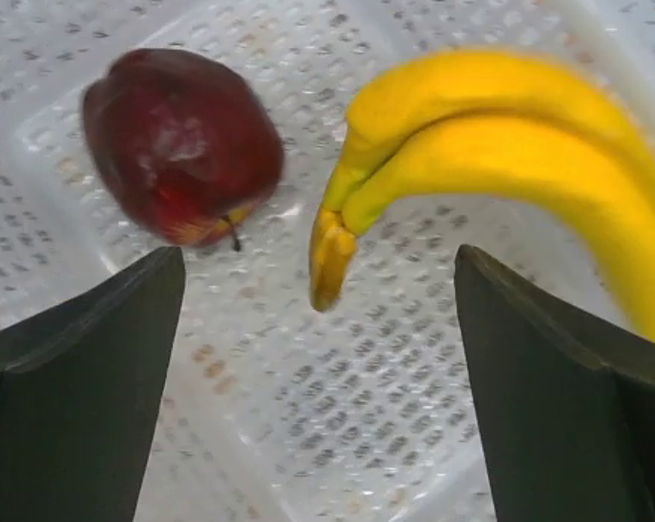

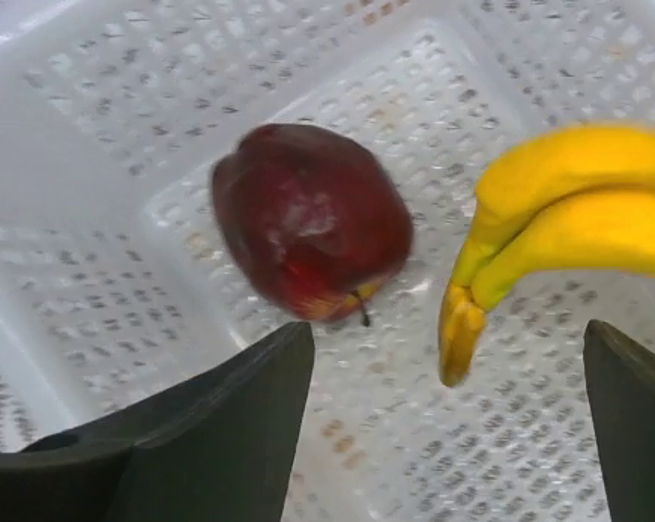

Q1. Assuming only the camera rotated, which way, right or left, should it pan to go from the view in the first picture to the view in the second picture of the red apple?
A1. left

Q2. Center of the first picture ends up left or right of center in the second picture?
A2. right

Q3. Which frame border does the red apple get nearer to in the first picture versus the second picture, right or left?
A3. left

